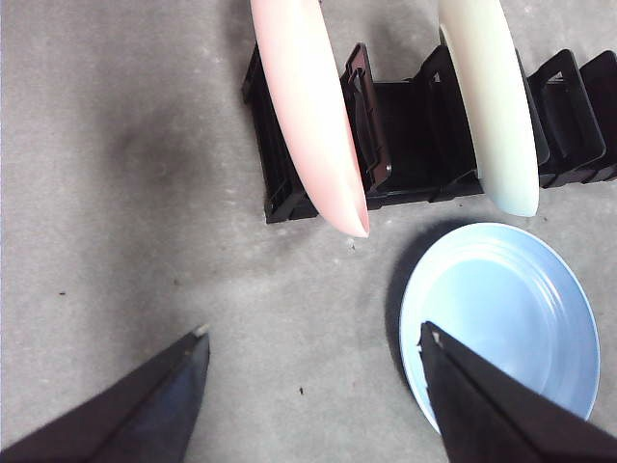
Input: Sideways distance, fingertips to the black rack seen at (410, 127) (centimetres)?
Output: 8.7 cm right to line up with the black rack seen at (410, 127).
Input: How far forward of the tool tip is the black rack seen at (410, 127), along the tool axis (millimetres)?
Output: Roughly 314 mm ahead of the tips.
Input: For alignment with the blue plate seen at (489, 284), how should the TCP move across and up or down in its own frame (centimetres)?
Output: The alignment correction needed for the blue plate seen at (489, 284) in the end effector's frame is 15.8 cm right and 11.4 cm down.
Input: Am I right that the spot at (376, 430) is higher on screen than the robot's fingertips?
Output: No.
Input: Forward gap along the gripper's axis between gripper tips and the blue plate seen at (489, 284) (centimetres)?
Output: 25.5 cm.
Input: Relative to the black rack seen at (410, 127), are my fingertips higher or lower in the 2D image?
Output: The fingertips are lower in the 2D image.
